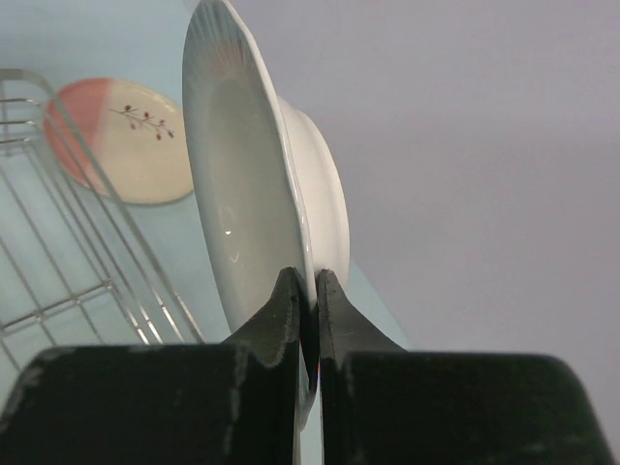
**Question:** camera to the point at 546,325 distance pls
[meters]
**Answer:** 0.514 meters

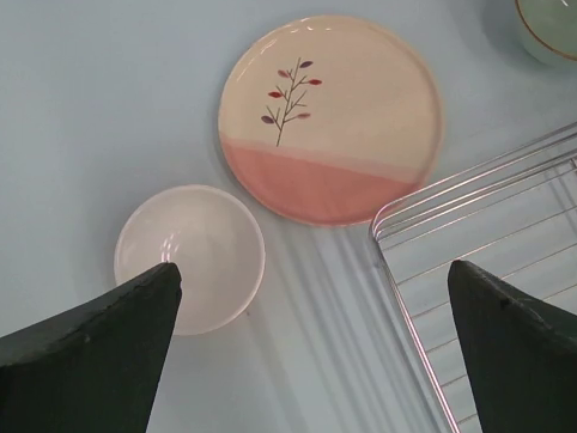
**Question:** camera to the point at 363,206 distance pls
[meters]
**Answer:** 0.419 meters

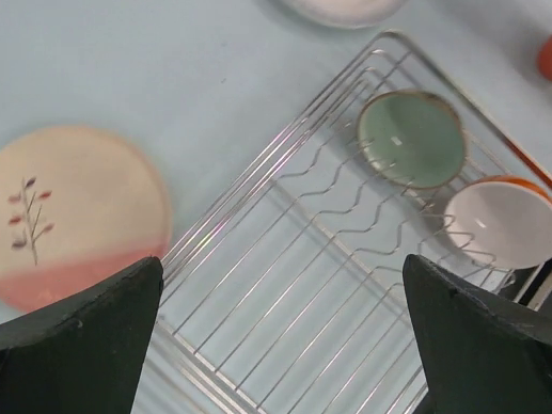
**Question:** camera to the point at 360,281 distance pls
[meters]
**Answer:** 0.499 meters

